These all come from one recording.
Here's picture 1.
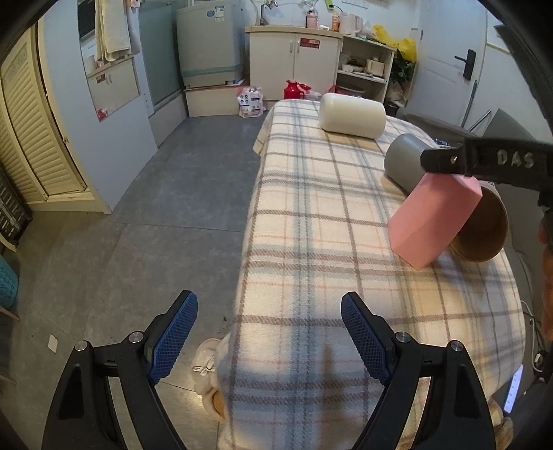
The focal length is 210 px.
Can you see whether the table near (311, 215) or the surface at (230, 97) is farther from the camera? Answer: The surface at (230, 97).
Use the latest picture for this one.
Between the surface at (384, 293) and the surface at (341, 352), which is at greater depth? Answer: The surface at (384, 293).
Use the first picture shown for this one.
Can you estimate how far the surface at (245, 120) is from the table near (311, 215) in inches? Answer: ~63.7 inches.
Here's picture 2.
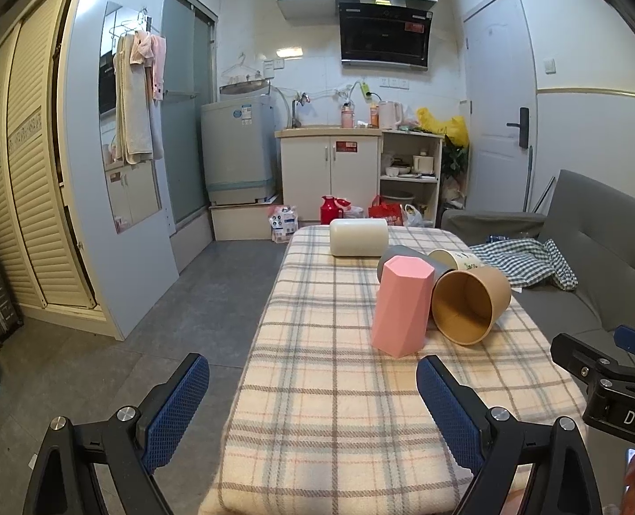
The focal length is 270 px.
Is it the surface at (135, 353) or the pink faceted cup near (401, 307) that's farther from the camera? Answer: The surface at (135, 353).
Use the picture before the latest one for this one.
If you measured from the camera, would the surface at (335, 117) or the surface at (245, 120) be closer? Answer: The surface at (335, 117).
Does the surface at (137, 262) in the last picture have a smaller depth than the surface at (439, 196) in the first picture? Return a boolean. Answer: False
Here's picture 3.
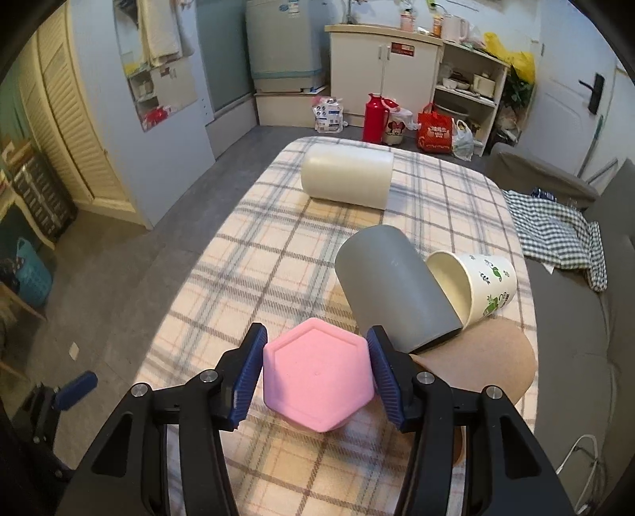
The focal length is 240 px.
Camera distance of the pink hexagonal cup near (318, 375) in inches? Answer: ~3.8 inches.
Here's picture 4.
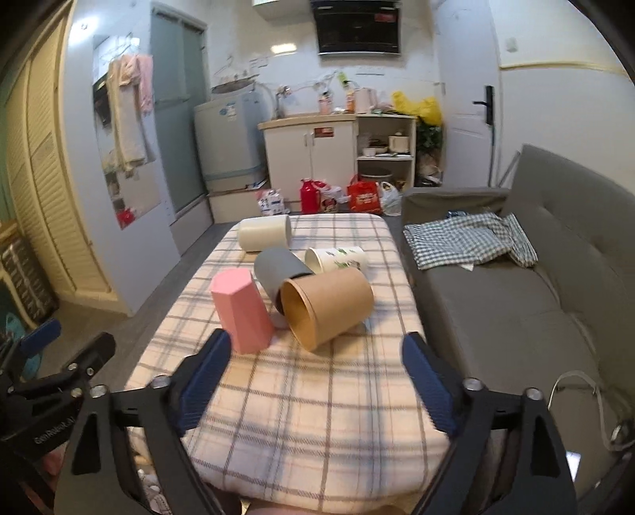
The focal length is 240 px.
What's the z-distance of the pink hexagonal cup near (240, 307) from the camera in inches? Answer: ~10.1 inches.
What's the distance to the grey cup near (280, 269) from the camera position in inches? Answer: ~12.8 inches.
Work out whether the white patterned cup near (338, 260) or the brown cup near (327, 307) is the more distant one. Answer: The white patterned cup.
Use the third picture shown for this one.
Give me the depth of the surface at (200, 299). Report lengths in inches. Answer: ~8.9 inches.
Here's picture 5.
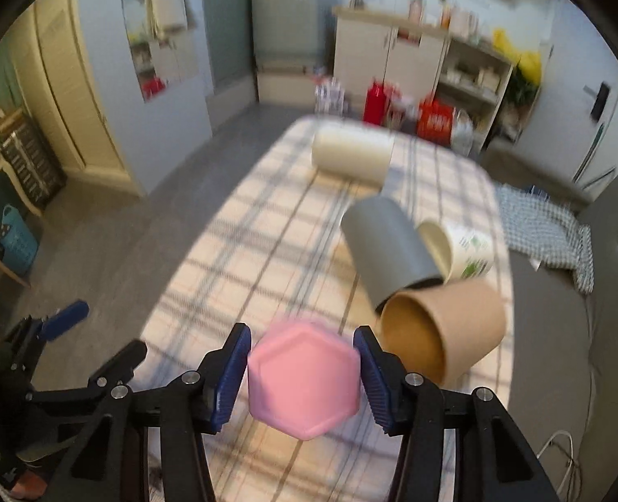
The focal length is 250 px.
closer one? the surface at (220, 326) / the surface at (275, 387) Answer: The surface at (275, 387).
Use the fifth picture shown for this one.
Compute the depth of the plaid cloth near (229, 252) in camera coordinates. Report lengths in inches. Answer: ~10.5 inches.
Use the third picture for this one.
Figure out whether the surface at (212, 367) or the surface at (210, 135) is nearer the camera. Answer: The surface at (212, 367).
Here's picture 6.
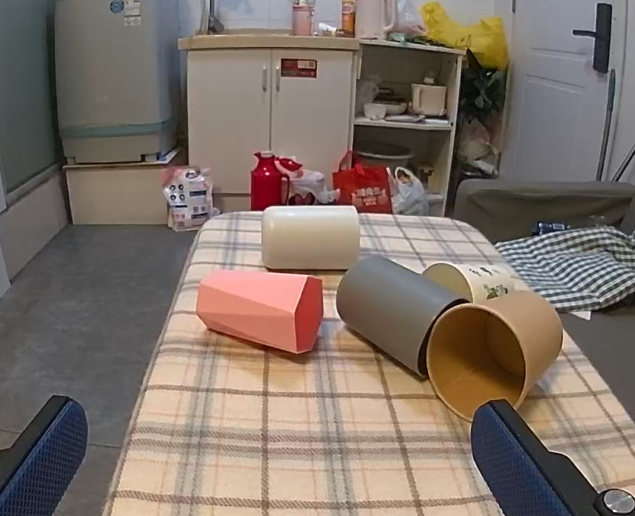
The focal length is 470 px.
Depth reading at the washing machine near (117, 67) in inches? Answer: ~65.7 inches.
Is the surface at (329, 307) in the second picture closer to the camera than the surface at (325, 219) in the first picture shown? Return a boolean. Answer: False
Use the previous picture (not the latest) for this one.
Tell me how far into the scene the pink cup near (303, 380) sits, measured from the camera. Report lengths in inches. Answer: ~3.6 inches.
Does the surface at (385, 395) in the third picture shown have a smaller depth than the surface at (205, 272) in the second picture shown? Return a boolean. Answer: True
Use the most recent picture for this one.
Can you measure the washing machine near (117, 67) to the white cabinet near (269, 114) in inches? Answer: ~26.5 inches.
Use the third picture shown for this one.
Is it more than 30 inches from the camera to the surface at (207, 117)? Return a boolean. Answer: True
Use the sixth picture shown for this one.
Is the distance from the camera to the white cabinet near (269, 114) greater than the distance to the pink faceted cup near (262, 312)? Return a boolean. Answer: True
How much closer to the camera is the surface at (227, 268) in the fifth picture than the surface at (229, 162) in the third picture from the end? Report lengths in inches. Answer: 58.9 inches.
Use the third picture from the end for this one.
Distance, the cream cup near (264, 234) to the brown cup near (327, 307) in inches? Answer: ~10.3 inches.
